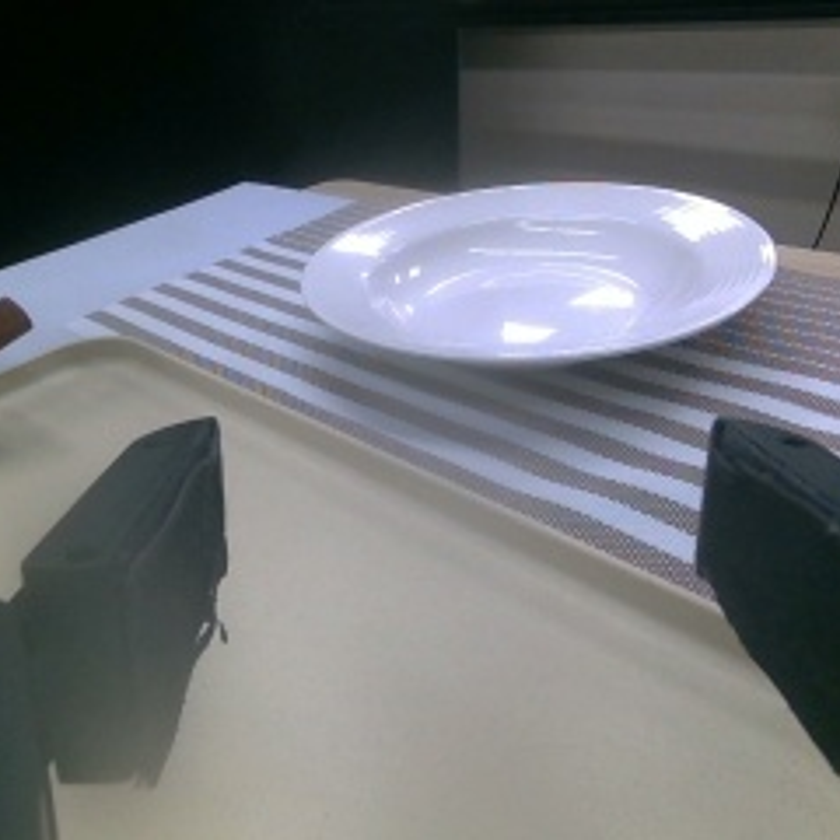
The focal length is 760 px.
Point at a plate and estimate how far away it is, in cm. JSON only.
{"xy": [540, 271], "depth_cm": 39.8}
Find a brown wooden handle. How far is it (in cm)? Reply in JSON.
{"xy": [1, 323], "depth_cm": 30.1}
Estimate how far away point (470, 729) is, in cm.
18.0
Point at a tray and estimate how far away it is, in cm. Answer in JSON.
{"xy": [463, 684], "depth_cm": 19.2}
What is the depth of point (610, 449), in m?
0.27
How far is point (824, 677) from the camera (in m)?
0.08
